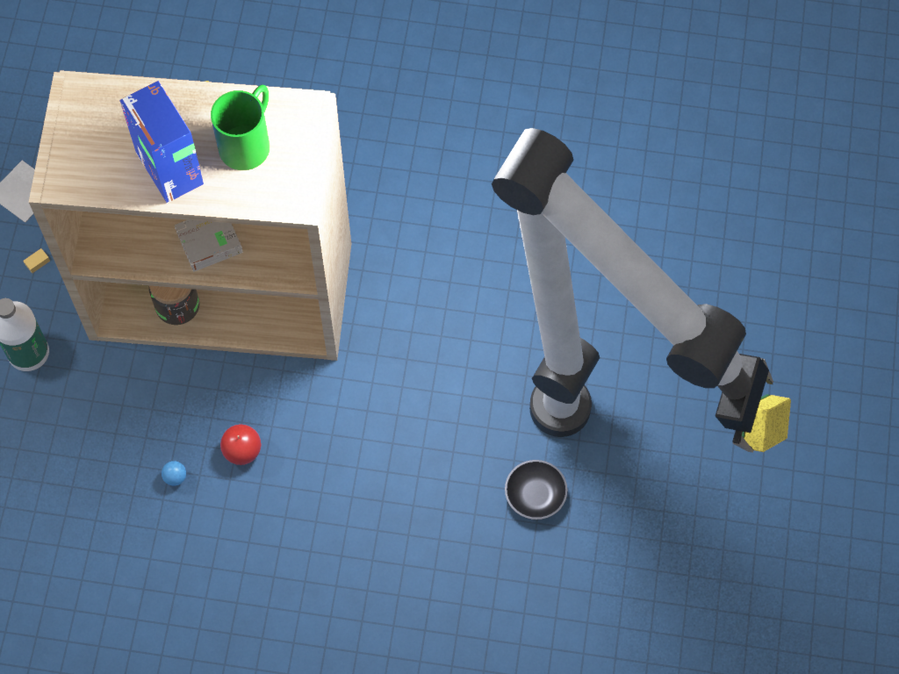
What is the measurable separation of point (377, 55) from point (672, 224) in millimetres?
613

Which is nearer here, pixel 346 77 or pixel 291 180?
pixel 291 180

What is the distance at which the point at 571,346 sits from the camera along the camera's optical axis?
2.904 m

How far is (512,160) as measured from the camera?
97.85 inches

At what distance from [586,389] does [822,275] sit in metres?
0.468

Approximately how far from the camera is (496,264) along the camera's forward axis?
3.292 metres

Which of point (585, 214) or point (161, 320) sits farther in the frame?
point (161, 320)

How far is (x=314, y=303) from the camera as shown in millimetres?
3246

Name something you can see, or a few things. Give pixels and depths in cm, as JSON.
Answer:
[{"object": "bottle", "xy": [21, 336], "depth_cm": 309.7}, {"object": "block", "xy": [36, 261], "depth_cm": 327.8}]

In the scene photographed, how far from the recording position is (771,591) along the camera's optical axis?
306.5 cm

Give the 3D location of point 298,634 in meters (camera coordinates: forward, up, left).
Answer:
(3.038, -0.469, 0.238)

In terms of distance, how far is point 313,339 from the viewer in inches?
126.76

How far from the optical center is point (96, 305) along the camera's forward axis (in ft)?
10.474

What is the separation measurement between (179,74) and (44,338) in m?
0.564

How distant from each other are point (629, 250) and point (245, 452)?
2.854 ft

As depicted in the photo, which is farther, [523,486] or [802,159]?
[802,159]

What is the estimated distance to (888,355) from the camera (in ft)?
10.580

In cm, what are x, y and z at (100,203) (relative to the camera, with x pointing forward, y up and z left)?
(277.2, 19.2, 50.1)
